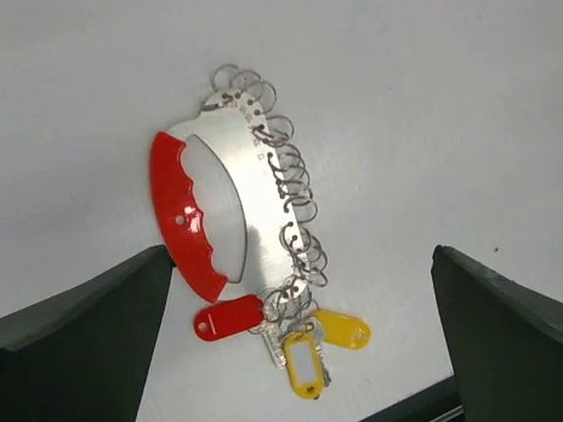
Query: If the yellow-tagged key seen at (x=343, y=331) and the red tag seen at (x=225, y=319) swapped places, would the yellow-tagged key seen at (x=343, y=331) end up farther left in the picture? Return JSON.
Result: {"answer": "yes"}
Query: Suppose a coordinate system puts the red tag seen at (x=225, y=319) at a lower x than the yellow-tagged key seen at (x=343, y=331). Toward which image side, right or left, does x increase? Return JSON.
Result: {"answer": "right"}
